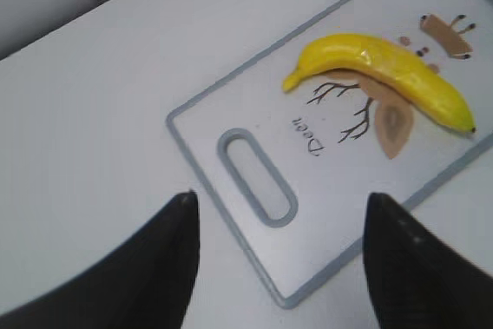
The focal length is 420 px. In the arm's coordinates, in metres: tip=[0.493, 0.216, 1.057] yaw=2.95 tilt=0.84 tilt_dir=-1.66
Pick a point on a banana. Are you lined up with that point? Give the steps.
Banana: at (371, 55)
Going straight down, the gripper lands at: (312, 301)
Error right in the image ≈ 0.066 m
Error up in the image ≈ 0.220 m
Image right, in the arm's axes = (cos(yaw), sin(yaw)) = (cos(2.95), sin(2.95)) = (-0.982, 0.190)
Image up, in the arm's axes = (-sin(yaw), cos(yaw)) = (-0.190, -0.982)
Move = error right × image right + error up × image up = 0.066 × (-0.982, 0.190) + 0.220 × (-0.190, -0.982) = (-0.107, -0.204) m
Target = tip + move = (0.493, 0.216) + (-0.107, -0.204) = (0.386, 0.012) m
Length of the move = √((-0.107)² + (-0.204)²) = 0.230 m
Lined up (within 0.02 m)? 0.230 ≥ 0.02, so no
